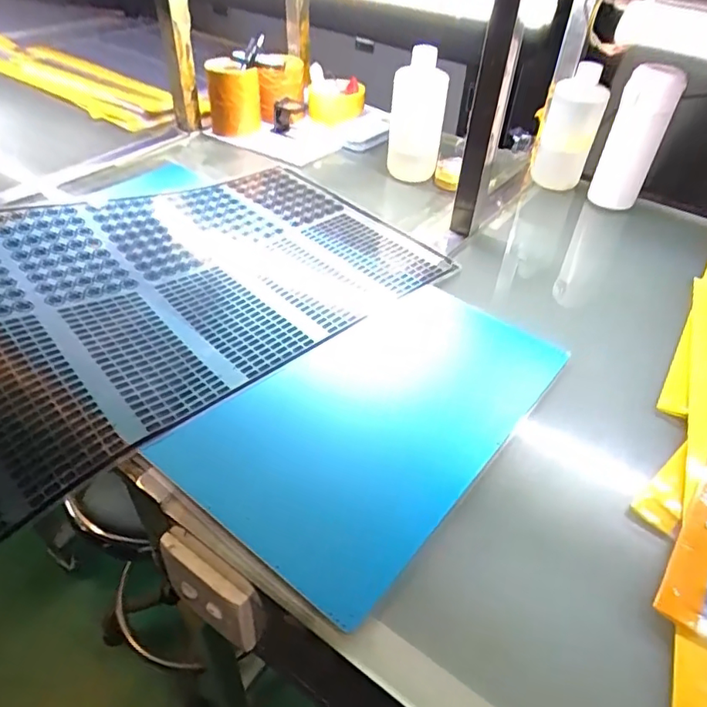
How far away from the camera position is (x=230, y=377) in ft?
1.653

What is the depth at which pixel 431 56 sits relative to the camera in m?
0.741

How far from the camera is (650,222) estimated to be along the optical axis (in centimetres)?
77.3

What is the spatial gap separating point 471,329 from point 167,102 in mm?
788

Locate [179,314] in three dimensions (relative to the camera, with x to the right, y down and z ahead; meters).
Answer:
(-0.179, -0.040, 0.570)

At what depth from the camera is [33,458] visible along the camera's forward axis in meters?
0.426

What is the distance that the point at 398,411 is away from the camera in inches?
28.03

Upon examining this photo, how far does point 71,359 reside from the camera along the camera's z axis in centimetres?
48.2

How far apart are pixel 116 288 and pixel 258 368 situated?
0.190 metres

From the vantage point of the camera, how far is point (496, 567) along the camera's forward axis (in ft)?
1.267

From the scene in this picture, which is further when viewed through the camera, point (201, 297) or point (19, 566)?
point (19, 566)

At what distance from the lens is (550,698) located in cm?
32.5

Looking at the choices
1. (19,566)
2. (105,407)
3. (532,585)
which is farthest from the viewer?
(19,566)

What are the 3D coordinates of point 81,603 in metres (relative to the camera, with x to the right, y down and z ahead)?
(-0.534, 0.492, 1.085)

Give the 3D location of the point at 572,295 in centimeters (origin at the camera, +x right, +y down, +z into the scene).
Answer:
(35.0, -9.3, 88.5)

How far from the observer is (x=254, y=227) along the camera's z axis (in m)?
0.702

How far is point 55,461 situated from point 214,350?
0.167 metres

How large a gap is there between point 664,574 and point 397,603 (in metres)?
0.183

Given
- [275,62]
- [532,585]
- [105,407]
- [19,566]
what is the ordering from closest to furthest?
[532,585] → [105,407] → [275,62] → [19,566]

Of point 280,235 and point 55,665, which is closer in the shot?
point 280,235

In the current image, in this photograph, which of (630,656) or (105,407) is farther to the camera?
(105,407)

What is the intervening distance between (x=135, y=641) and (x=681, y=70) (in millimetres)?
1179

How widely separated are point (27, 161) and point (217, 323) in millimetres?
1376
